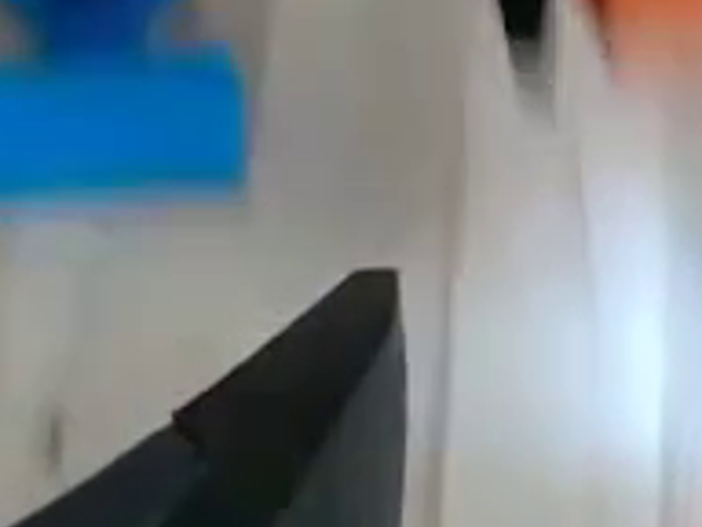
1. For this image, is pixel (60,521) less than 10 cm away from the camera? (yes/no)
Yes
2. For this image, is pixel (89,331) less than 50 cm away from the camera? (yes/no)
Yes
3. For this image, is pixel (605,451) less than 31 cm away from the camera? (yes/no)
Yes
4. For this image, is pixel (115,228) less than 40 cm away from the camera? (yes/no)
Yes
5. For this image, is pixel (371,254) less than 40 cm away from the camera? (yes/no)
Yes
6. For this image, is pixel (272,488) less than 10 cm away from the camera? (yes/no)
Yes
